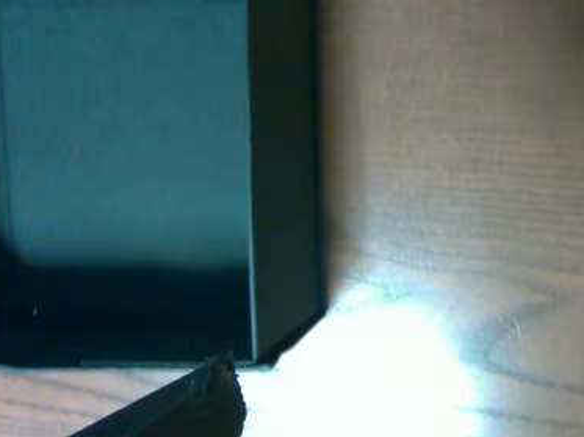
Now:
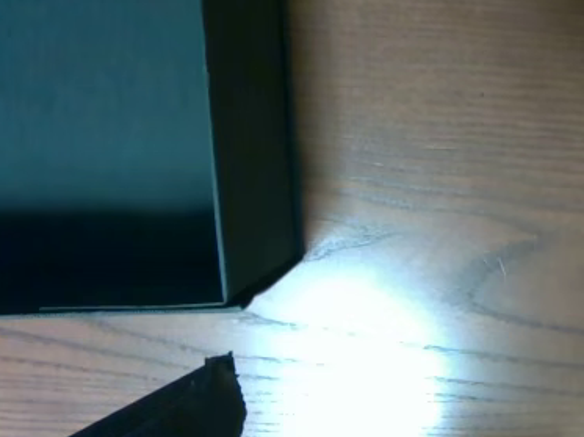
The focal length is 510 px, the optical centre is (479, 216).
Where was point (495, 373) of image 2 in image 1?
[509, 432]
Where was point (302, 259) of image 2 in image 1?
[325, 315]
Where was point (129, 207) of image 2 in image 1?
[163, 262]
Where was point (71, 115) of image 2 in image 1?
[116, 175]
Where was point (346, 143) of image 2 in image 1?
[371, 205]
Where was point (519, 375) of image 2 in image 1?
[532, 435]
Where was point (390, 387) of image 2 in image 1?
out of view
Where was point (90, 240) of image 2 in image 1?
[124, 293]
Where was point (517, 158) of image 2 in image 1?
[533, 223]
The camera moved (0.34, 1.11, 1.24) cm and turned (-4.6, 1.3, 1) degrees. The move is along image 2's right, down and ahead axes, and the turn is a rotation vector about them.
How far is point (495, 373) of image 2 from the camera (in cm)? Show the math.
In image 1: (509, 432)
Lens distortion: small
Without the rotation = (509, 432) rotated by (4.6, -1.3, -1) degrees = (500, 385)
Disparity in y = 385 − 373 = 12 px
Pixels from centre = 385 − 216 = 169 px
Depth = (focal length × move down − pixels from centre × move ahead) ÷ disparity = (510 × 1.11 − 169 × 1.24) ÷ 12 = (566.1 − 209.56) ÷ 12 = 356.54 ÷ 12 = 29.7 cm
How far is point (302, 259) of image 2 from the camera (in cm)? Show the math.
In image 1: (325, 315)
Lens distortion: small
Without the rotation = (325, 315) rotated by (4.6, -1.3, -1) degrees = (316, 276)
Disparity in y = 276 − 259 = 17 px
Pixels from centre = 276 − 216 = 60 px
Depth = (focal length × move down − pixels from centre × move ahead) ÷ disparity = (510 × 1.11 − 60 × 1.24) ÷ 17 = (566.1 − 74.4) ÷ 17 = 491.7 ÷ 17 = 28.9 cm
